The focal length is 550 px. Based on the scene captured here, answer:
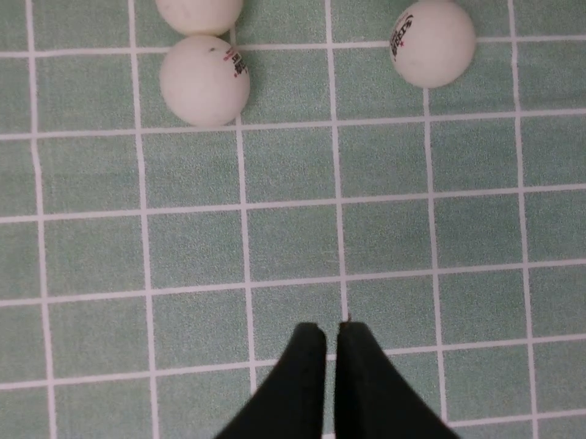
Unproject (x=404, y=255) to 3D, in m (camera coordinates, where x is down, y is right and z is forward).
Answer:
(0.018, 0.056, 0.276)

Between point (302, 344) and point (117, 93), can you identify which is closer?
point (302, 344)

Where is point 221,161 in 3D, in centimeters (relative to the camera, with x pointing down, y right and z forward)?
(-2.9, -3.5, 27.3)

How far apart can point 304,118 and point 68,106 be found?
0.113m

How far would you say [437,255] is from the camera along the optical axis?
0.277 meters

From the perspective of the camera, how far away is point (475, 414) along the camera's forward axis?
27.6 cm

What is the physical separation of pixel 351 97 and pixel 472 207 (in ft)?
0.273

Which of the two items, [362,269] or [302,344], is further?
[362,269]

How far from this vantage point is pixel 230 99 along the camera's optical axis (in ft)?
0.804

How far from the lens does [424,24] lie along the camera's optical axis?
0.244m

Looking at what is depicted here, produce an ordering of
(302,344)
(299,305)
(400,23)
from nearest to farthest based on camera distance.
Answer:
(302,344)
(400,23)
(299,305)

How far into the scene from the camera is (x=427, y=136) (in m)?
0.278

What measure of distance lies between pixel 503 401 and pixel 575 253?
0.279ft

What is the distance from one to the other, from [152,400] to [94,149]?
0.124 m

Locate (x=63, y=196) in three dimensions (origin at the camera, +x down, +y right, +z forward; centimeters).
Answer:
(-1.1, -10.8, 26.9)

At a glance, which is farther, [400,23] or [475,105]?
[475,105]

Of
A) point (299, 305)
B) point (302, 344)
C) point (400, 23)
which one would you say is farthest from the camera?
point (299, 305)

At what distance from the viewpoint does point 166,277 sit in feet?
0.887

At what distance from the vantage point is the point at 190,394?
269 millimetres

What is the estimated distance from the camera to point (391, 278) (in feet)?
0.904

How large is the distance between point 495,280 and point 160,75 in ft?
0.625

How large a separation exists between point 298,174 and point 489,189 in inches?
3.87

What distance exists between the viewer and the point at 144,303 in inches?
10.61
